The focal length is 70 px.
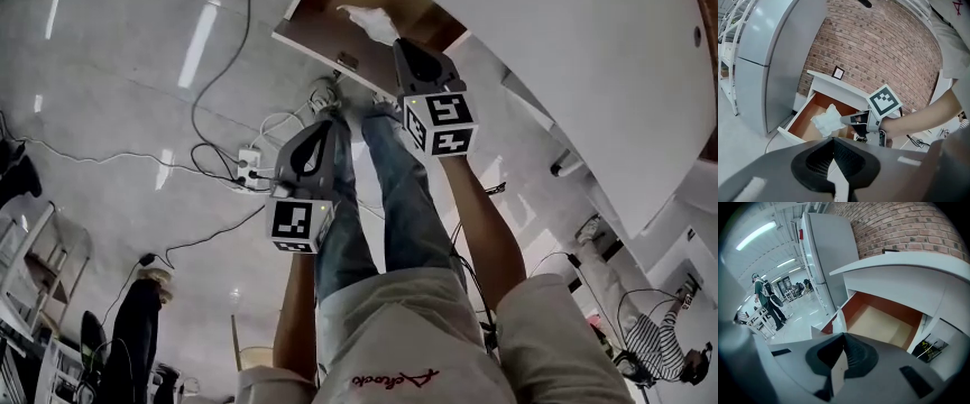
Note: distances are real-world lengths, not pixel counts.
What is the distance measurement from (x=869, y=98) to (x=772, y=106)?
0.736m

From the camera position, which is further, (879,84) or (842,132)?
(879,84)

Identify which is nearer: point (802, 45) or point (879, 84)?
point (802, 45)

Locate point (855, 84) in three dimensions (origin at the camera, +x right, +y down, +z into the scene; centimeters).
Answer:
(14.1, -20.6, 90.9)

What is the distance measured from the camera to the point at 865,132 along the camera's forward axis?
0.747 feet

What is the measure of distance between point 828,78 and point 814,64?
68.1cm

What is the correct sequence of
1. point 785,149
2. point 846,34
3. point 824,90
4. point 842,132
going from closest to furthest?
point 785,149, point 824,90, point 842,132, point 846,34

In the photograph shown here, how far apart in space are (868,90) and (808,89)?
786mm

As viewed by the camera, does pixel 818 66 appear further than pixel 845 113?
Yes

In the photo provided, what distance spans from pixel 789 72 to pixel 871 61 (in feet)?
2.980

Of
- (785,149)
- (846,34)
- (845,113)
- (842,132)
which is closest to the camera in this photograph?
(785,149)

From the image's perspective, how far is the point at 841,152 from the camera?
0.086 meters

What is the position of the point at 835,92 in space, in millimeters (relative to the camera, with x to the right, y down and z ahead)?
(-45, -43, 378)

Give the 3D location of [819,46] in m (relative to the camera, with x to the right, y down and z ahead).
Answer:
(-0.276, -0.662, 0.744)

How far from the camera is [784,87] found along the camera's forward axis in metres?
0.553

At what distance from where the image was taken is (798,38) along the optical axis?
0.426m

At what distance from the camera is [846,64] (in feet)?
2.730

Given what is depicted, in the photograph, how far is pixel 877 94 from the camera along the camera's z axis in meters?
0.178

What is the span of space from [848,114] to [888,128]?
0.340 metres

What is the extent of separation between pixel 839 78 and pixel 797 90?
2.063ft

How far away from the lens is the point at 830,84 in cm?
36.4

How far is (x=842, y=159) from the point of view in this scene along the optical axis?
0.269 feet

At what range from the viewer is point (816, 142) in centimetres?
8.4
